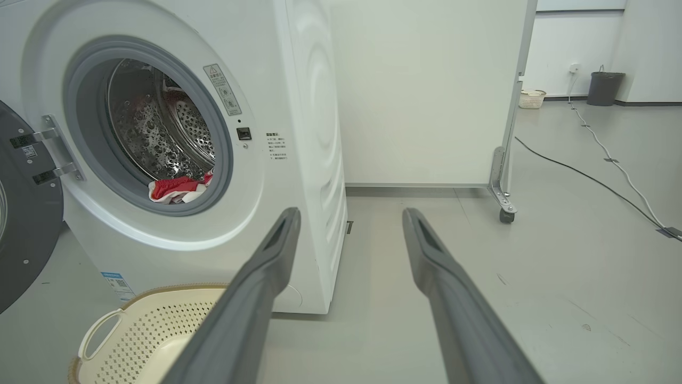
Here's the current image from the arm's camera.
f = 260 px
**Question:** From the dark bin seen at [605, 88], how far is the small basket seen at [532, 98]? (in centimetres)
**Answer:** 61.1

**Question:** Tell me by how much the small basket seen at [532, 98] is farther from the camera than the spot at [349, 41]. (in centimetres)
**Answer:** 158.8

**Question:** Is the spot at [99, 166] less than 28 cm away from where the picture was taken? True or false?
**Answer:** false

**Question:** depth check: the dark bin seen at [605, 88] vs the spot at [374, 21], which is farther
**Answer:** dark bin seen at [605, 88]

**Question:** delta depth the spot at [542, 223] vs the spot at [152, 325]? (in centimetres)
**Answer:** 35.4

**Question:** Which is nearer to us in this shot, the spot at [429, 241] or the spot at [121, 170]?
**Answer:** spot at [429, 241]

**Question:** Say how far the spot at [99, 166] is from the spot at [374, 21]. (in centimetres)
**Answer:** 84.3

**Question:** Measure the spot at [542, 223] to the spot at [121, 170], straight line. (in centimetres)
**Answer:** 128.8

